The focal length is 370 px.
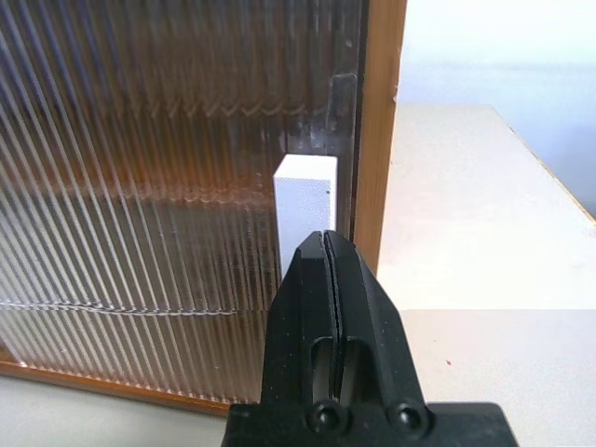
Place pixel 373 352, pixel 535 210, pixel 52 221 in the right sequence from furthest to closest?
pixel 535 210, pixel 52 221, pixel 373 352

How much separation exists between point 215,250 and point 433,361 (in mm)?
167

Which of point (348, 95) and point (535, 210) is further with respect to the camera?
point (535, 210)

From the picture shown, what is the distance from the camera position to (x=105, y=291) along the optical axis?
0.18 metres

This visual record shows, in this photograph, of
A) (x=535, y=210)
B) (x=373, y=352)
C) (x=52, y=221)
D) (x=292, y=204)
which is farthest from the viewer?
(x=535, y=210)

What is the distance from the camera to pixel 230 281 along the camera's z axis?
0.531 feet

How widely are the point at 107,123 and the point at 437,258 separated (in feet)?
0.85

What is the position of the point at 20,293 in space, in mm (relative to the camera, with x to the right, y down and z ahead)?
(-142, 37, 189)

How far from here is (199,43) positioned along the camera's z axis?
11.3 cm

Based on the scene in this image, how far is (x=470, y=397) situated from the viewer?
21.6cm

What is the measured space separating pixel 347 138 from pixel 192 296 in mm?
101

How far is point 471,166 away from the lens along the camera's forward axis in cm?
44.4

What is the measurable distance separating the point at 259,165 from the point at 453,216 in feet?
0.94

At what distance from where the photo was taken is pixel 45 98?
0.13 meters

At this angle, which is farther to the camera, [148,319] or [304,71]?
[148,319]

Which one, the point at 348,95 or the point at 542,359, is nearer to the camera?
the point at 348,95

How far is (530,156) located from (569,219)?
153mm

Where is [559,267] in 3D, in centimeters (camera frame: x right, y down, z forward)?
(21.7, 3.6, 29.7)

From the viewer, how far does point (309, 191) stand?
103 millimetres

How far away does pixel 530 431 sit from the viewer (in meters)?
0.20

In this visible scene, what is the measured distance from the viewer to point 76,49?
120 mm

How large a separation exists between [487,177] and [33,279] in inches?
17.10

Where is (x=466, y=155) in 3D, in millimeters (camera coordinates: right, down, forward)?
(221, -86, 468)
